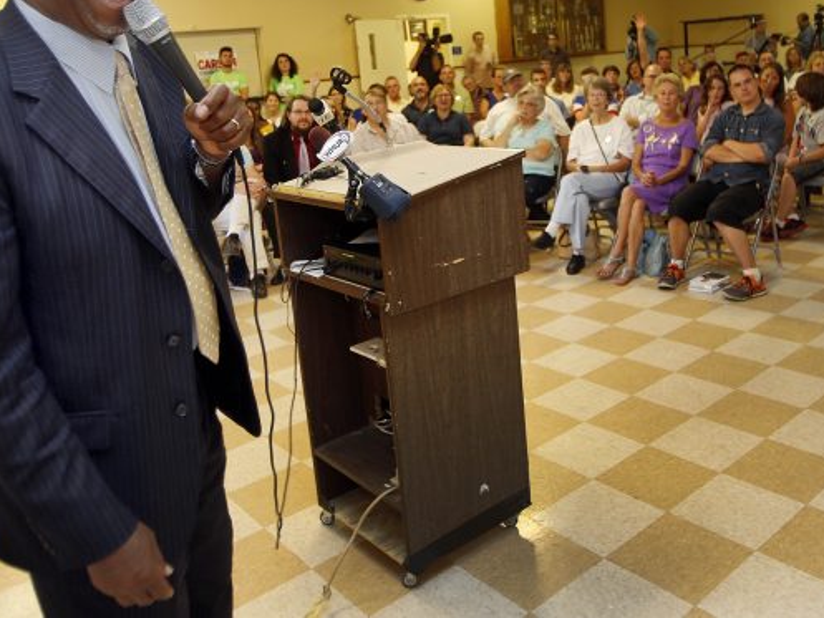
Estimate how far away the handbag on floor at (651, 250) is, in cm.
500.0
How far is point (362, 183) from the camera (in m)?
1.848
